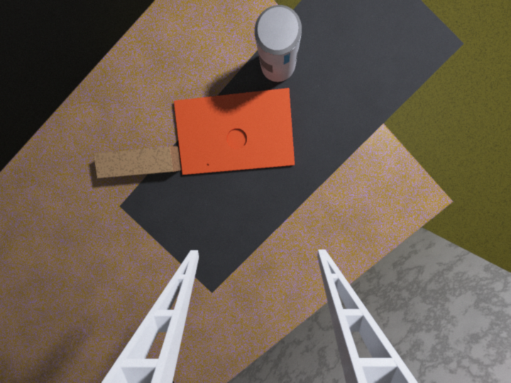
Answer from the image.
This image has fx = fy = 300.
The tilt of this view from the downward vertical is 8 deg.
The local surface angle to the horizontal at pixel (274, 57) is 89 deg.
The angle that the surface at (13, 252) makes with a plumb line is 90 deg.
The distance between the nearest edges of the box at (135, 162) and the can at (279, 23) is 0.179 m.
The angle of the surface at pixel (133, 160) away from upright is 90 deg.
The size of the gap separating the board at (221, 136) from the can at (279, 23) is 0.012 m.
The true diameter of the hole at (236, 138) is 0.033 m.
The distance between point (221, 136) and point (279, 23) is 0.192 m.
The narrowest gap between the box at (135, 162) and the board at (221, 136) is 0.005 m.
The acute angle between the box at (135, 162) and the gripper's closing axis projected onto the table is 5 deg.
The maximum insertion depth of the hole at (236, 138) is 0.006 m.
